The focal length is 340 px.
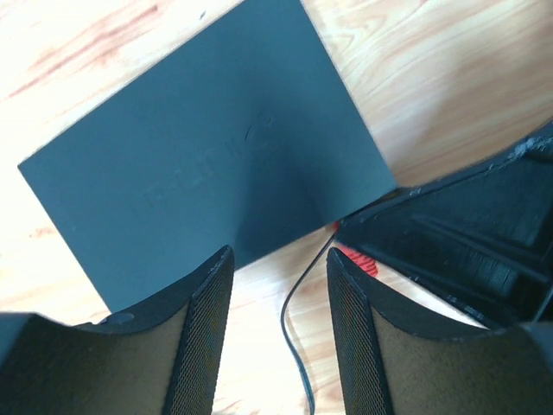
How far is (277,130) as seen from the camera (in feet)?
0.47

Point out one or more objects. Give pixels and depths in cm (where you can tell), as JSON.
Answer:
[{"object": "thin black cable", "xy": [282, 322]}, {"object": "black switch", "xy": [467, 229], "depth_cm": 12.4}]

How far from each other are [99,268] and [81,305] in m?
0.06

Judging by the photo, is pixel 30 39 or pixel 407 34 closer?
pixel 407 34

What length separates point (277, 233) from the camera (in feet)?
0.50

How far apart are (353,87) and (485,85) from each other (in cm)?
5.8

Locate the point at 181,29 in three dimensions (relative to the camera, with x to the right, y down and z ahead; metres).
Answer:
(-0.050, -0.090, 0.166)

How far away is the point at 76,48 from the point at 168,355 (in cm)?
18.2

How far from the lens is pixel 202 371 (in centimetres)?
9.3

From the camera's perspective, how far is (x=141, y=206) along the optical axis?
0.16 meters

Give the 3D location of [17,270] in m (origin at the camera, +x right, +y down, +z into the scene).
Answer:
(-0.170, 0.039, 0.214)

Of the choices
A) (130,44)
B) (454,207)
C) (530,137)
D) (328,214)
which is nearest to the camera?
(530,137)

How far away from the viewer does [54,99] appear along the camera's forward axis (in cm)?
18.5

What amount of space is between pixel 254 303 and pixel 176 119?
0.350 ft

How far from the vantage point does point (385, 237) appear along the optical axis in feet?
0.47

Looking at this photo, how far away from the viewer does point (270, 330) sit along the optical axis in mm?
194

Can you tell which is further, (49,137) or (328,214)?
(49,137)

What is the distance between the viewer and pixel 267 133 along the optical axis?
0.14 m
